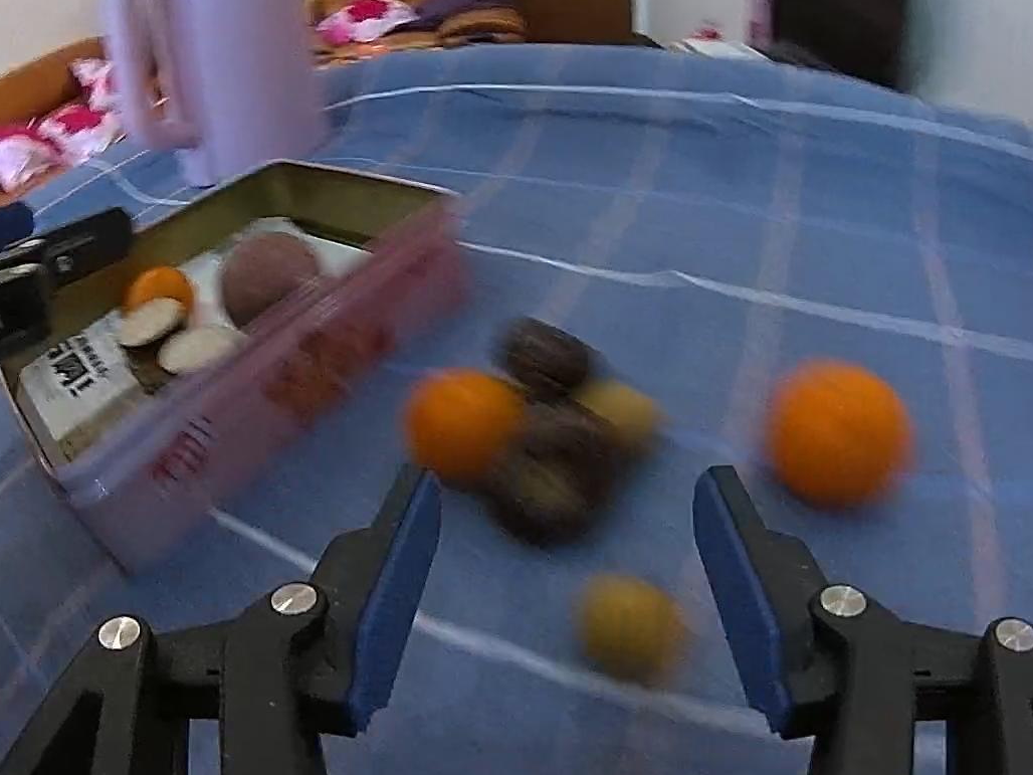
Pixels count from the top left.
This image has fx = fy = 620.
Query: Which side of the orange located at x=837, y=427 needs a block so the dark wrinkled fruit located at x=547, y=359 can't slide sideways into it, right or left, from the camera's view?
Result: left
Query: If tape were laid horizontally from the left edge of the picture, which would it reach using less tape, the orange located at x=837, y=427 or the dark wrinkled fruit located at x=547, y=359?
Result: the dark wrinkled fruit
